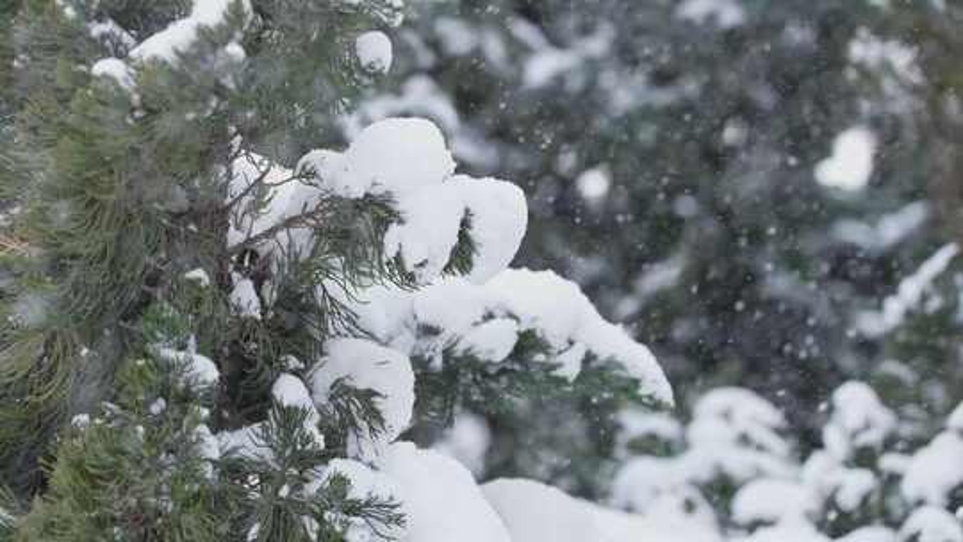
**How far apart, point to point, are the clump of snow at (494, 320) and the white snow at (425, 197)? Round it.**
About 0.5 m.

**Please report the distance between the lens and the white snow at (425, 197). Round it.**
Its depth is about 1.7 m.

